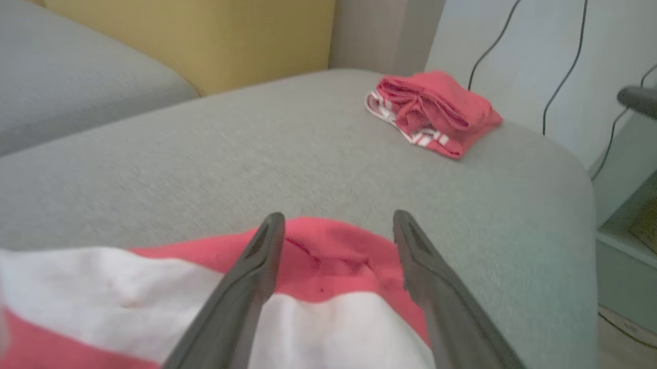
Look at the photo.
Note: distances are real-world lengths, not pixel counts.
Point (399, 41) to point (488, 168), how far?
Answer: About 0.442 m.
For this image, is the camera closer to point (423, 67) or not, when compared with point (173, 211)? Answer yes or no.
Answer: No.
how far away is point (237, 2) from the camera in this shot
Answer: About 0.463 m.
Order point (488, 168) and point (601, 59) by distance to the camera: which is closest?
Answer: Point (488, 168).
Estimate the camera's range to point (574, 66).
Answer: About 0.611 m.
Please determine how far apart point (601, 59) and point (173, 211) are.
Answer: About 0.864 m.
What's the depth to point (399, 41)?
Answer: About 0.626 m.
